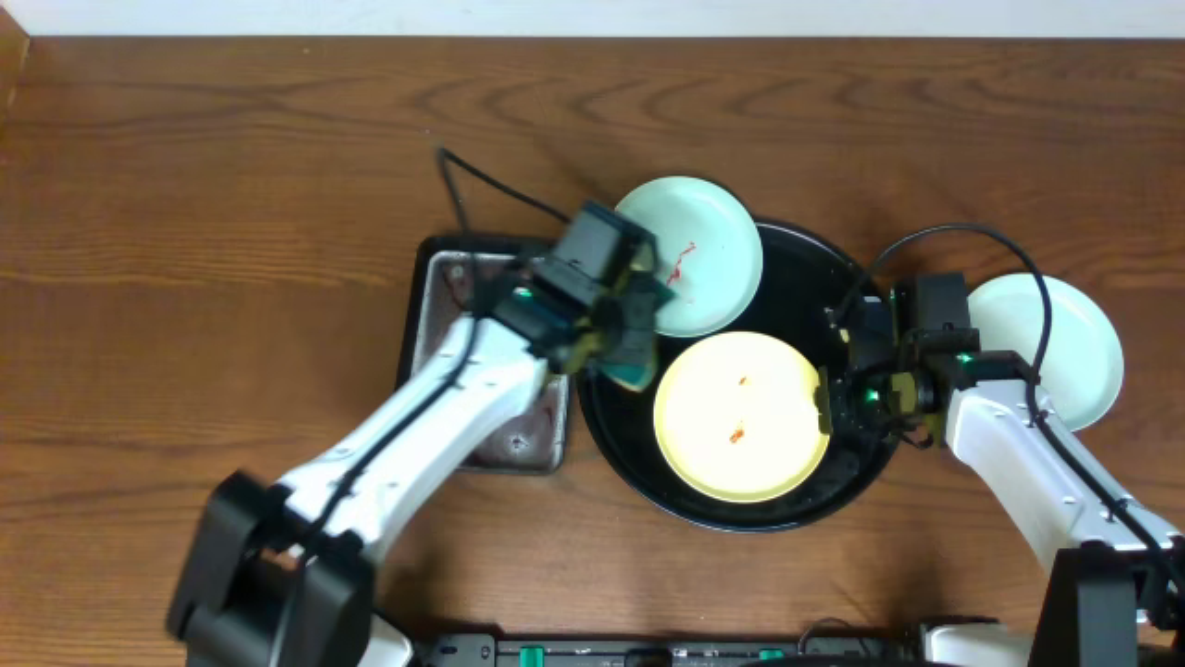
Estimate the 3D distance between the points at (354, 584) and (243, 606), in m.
0.085
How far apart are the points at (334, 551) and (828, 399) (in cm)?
50.7
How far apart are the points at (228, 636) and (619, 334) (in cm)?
37.1
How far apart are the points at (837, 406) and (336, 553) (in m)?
0.513
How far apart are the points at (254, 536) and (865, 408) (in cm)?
53.3
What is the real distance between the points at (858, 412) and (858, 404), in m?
0.009
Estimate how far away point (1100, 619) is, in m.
0.426
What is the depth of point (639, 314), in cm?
72.1
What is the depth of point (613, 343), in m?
0.709
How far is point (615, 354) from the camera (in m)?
0.731
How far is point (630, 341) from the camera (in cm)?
72.5
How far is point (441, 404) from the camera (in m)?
0.498
